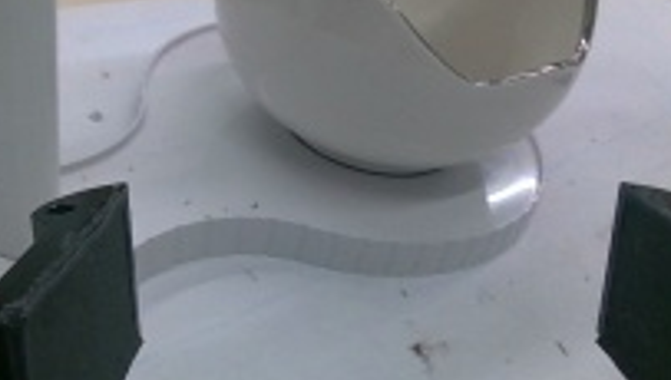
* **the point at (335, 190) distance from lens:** 0.258 metres.
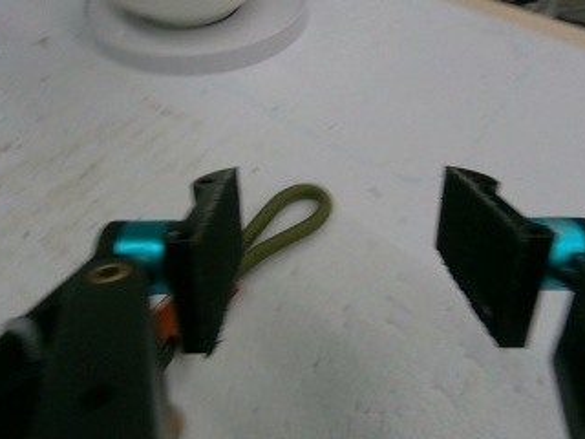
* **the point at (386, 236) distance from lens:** 0.189 metres.
